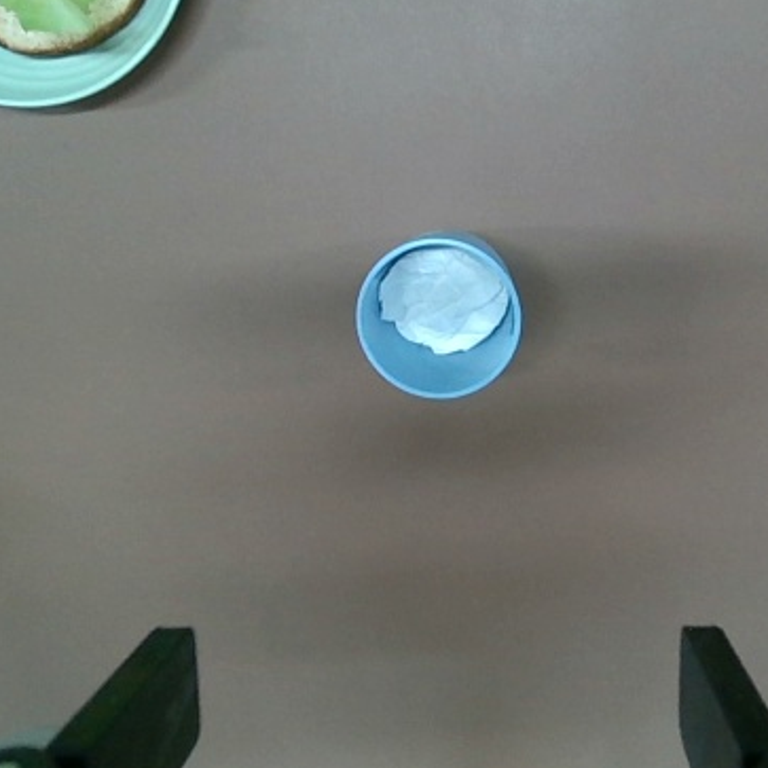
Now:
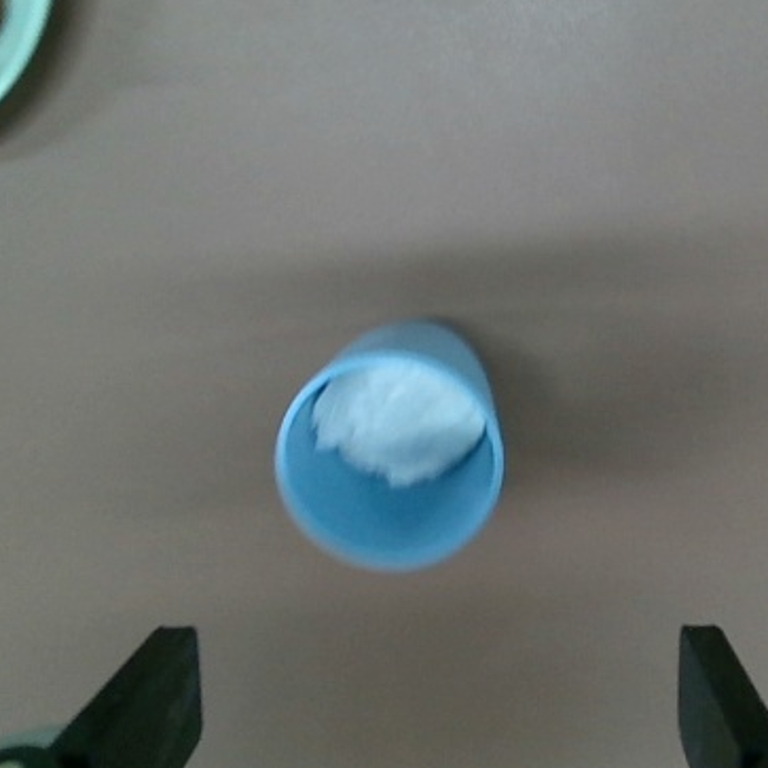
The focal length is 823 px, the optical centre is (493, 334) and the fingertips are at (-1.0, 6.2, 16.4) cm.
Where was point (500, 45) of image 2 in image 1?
[522, 19]
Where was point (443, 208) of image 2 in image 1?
[477, 146]
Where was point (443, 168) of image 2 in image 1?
[477, 114]
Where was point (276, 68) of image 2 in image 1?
[350, 35]
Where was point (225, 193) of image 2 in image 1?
[309, 132]
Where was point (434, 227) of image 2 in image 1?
[470, 161]
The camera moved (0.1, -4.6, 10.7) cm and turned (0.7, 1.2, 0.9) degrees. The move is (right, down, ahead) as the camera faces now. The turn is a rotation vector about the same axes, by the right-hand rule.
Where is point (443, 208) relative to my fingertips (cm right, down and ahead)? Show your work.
Match in image 1: (477, 146)
Lens distortion: small
Corrected for the turn = (477, 146) rotated by (-0.7, -1.2, -0.9) degrees = (457, 157)
Shift in y = 157 − 208 = -51 px
Pixels from centre = 157 − 334 = -177 px
Depth = (focal length × move down − pixels from centre × move ahead) / shift = (823 × (-4.6) − (-177) × 10.7) / (-51) = (-3785.8 − (-1893.9)) / (-51) = -1891.9 / (-51) = 37.1 cm
Right of the camera = (x − centre x) × depth / focal length = (443 − 493) × 37.1 / 823 = -2.3 cm
Down from the camera = (y − centre y) × depth / focal length = (208 − 334) × 37.1 / 823 = -5.7 cm
From the fingertips = (right, down, depth) − fingertips = (-2.3, -5.7, 37.1) − (-1.0, 6.2, 16.4) = (-1.3, -11.9, 20.7) cm
Is that point where the fingertips would close? no
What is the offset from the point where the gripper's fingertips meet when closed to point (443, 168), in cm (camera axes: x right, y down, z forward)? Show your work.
Match in image 1: (477, 114)
Lens distortion: small
Corrected for the turn = (477, 114) rotated by (-0.7, -1.2, -0.9) degrees = (456, 125)
Shift in y = 125 − 168 = -43 px
Pixels from centre = 125 − 334 = -209 px
Depth = (focal length × move down − pixels from centre × move ahead) / shift = (823 × (-4.6) − (-209) × 10.7) / (-43) = (-3785.8 − (-2236.3)) / (-43) = -1549.5 / (-43) = 36.0 cm
Right of the camera = (x − centre x) × depth / focal length = (443 − 493) × 36.0 / 823 = -2.2 cm
Down from the camera = (y − centre y) × depth / focal length = (168 − 334) × 36.0 / 823 = -7.3 cm
From the fingertips = (right, down, depth) − fingertips = (-2.2, -7.3, 36.0) − (-1.0, 6.2, 16.4) = (-1.2, -13.5, 19.6) cm
Is that point where the fingertips would close? no
